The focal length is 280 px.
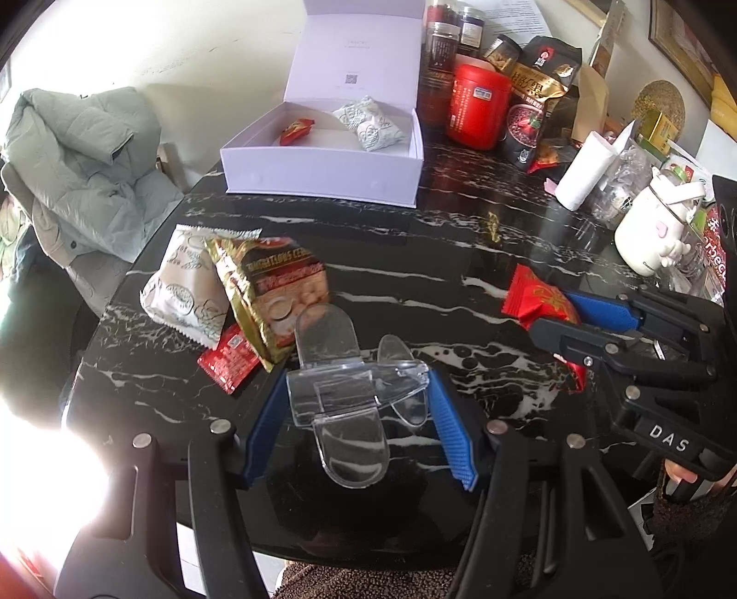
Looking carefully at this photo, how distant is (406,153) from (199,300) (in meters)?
0.350

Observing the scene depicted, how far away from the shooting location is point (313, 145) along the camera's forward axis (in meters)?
0.384

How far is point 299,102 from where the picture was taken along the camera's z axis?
0.394 meters

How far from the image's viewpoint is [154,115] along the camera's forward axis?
0.551 metres

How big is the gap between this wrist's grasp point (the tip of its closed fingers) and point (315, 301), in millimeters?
65

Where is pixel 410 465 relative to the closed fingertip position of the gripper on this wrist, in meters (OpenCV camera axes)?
(0.030, 0.067, 0.014)

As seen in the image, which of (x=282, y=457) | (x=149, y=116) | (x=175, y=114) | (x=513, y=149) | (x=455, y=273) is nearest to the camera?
(x=282, y=457)

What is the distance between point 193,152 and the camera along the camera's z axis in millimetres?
705

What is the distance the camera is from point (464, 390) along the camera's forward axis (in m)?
0.175

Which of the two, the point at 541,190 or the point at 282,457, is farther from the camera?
the point at 541,190

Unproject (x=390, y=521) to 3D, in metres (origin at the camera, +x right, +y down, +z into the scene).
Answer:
(0.017, 0.130, 0.123)

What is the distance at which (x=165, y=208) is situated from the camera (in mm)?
654

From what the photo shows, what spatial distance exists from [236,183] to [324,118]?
8.94 inches

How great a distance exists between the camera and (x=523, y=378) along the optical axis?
0.594 feet

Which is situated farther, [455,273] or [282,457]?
[455,273]

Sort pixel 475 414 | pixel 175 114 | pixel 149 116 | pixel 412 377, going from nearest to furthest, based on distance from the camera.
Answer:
pixel 475 414 → pixel 412 377 → pixel 149 116 → pixel 175 114

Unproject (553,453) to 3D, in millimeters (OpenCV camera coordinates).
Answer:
(59, 48, 61)

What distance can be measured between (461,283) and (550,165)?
337mm

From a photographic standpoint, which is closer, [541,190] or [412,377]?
[412,377]

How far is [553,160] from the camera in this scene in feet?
1.217

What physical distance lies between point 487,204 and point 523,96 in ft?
0.906

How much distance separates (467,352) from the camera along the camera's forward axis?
0.194 meters

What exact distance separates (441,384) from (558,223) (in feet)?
1.159

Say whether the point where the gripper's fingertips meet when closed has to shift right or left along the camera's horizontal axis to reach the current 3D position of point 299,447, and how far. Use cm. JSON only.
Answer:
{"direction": "left", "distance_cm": 3.6}

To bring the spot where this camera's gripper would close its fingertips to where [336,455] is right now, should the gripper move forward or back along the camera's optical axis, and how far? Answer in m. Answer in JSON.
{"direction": "back", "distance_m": 0.032}

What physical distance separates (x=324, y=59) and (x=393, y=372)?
0.519 m

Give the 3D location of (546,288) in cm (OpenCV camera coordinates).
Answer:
(10.4, -0.4, 13.3)
